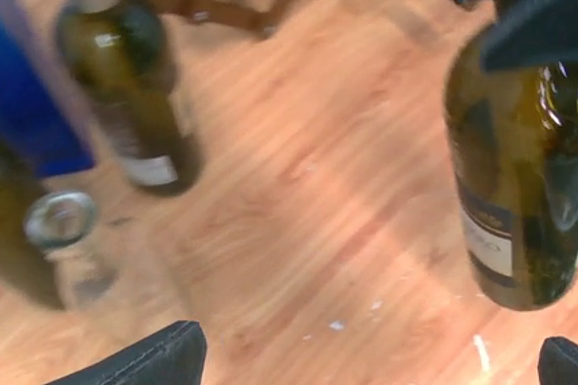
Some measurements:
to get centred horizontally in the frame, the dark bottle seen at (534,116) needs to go left.
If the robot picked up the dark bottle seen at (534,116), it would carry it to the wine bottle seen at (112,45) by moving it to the left in the frame.
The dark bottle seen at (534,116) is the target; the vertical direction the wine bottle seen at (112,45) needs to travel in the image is down.
